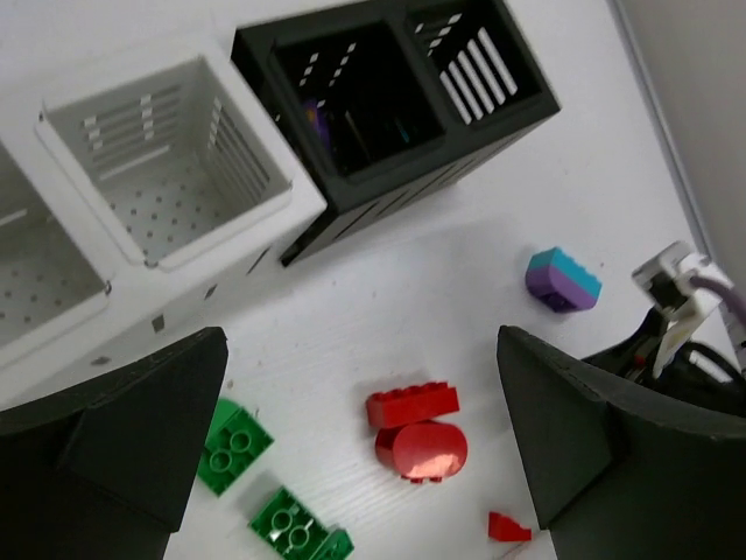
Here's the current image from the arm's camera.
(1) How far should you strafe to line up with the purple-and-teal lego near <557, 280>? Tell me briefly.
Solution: Something like 17.1 centimetres right.
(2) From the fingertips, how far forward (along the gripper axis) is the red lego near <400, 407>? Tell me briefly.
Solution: Close to 5.8 centimetres.
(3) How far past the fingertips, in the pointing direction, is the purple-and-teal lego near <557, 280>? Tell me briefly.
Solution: Around 18.2 centimetres to go.
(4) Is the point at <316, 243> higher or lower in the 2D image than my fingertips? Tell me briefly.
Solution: The point at <316, 243> is higher in the 2D image.
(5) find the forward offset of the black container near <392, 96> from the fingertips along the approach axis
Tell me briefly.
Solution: 19.3 centimetres in the pointing direction.
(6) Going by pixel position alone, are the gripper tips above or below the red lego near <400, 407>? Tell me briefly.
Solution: In the image, the gripper tips are above the red lego near <400, 407>.
